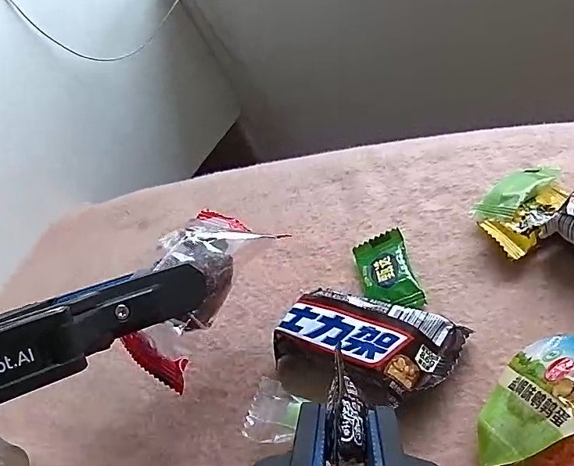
**How distant is the green candy @ (387, 267) from the small black candy wrapper @ (347, 428)?**
110 mm.

**Let me know the depth of the small black candy wrapper @ (347, 428).**
106 mm.

**How much is the distance from the surface at (321, 161) to the surface at (533, 71)?**
472 mm.

**The green candy @ (387, 267) is how far from the camera?**
207 mm.

**Nearer to camera: the surface at (59, 209), or the surface at (185, 302)?**
The surface at (185, 302).

**Is the surface at (533, 71) nearer the camera than the surface at (321, 161), or is it the reverse?**
The surface at (321, 161).

**Estimate how far from the lens the surface at (80, 16) is.**
588 mm.

**What's the straight distance from the surface at (185, 302) over to the surface at (359, 5)?**
601 mm.

